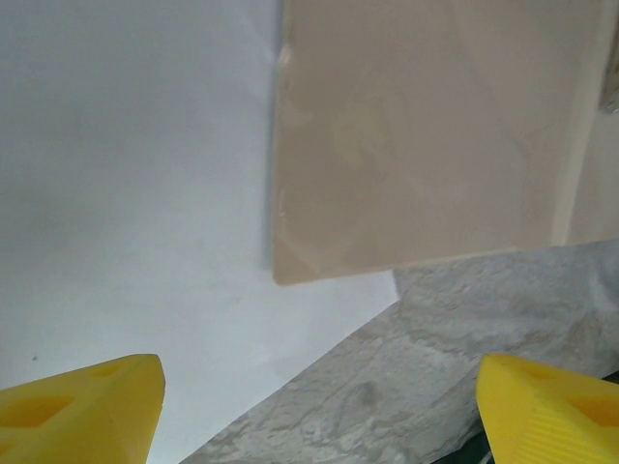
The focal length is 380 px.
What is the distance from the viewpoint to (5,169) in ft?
0.368

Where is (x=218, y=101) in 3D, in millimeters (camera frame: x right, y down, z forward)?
(-35, -48, 139)

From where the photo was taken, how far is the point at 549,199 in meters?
0.279

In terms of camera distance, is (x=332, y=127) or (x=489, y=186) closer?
(x=332, y=127)

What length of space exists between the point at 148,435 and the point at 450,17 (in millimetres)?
213

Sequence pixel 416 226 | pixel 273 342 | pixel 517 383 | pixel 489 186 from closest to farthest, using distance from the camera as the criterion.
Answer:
pixel 517 383 < pixel 273 342 < pixel 416 226 < pixel 489 186

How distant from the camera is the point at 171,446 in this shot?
0.163m

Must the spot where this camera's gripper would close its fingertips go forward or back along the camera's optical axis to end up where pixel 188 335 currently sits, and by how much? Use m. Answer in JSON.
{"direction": "forward", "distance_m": 0.062}

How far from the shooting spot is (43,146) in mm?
116

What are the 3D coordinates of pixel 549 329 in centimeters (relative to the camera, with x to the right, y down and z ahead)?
(20.8, 8.6, 33.3)

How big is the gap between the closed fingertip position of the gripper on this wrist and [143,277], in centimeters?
8.2

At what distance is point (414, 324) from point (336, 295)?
0.223 feet

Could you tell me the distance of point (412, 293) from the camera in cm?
22.2

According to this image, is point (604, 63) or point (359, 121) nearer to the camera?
point (359, 121)

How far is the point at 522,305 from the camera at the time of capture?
297 millimetres

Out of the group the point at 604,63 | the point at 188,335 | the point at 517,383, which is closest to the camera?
the point at 517,383

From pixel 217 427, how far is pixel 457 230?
0.171 meters

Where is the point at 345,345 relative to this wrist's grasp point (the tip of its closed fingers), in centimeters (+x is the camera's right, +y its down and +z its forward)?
(1.6, 2.6, 11.1)

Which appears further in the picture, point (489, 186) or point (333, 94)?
point (489, 186)

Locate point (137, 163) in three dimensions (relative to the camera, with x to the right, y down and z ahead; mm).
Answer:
(-61, -24, 131)

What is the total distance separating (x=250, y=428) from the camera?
18.3 centimetres

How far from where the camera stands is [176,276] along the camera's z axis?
14.7 centimetres

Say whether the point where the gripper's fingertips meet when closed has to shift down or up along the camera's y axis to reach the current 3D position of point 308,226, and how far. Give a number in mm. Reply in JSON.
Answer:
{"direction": "up", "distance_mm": 38}

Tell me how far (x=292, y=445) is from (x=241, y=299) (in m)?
0.094

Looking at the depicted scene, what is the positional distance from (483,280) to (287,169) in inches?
6.71

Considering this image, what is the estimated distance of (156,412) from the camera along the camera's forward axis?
0.090 metres

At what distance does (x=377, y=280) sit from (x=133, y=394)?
144 mm
